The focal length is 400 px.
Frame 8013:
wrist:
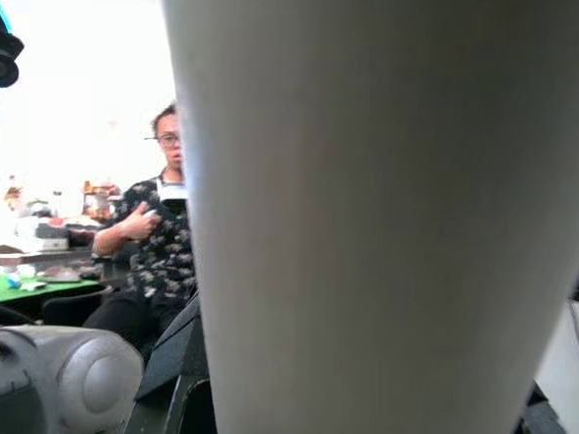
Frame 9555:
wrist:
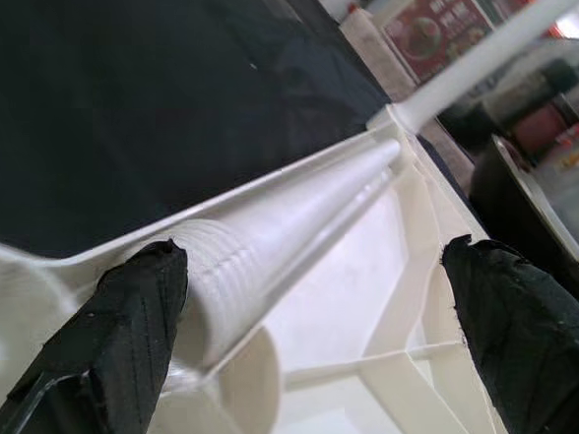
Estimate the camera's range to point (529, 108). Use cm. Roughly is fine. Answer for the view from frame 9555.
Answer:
Approx. 89 cm.
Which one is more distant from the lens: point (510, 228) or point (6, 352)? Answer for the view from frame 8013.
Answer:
Point (6, 352).
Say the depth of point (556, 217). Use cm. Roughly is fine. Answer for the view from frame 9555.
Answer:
Approx. 57 cm.
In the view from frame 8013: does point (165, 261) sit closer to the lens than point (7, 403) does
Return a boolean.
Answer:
False
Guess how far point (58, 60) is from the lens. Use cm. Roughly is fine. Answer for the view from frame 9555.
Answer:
Approx. 18 cm.
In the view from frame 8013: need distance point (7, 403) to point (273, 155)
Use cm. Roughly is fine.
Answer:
Approx. 25 cm.
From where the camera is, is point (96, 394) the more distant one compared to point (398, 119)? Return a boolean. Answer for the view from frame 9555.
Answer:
False
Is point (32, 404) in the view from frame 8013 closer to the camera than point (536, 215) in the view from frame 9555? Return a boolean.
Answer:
True
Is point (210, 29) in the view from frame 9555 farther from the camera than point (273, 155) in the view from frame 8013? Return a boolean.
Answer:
True
